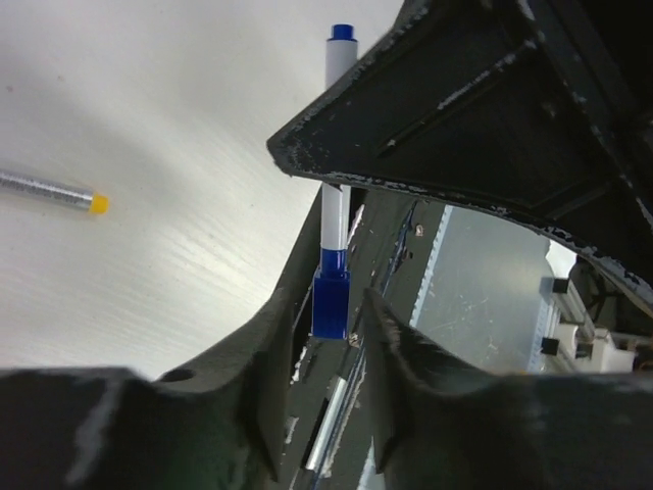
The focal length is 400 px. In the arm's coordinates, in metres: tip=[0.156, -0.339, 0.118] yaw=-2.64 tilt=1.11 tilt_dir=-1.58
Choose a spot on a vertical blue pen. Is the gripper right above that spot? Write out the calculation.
Vertical blue pen: at (332, 281)
Going straight down, the gripper lands at: (326, 295)
Offset right in the image ≈ -0.008 m
Offset up in the image ≈ 0.006 m
Image right, in the arm's axes = (cos(yaw), sin(yaw)) = (cos(-2.64), sin(-2.64)) = (-0.877, -0.481)
Image up, in the arm's axes = (-sin(yaw), cos(yaw)) = (0.481, -0.877)
Move = offset right × image right + offset up × image up = -0.008 × (-0.877, -0.481) + 0.006 × (0.481, -0.877) = (0.010, -0.001) m
Goal = tip + move = (0.156, -0.339) + (0.010, -0.001) = (0.166, -0.340) m
Length of the move = √(0.010² + (-0.001)²) = 0.010 m
Lined up (within 0.02 m)? 0.010 < 0.02, so yes
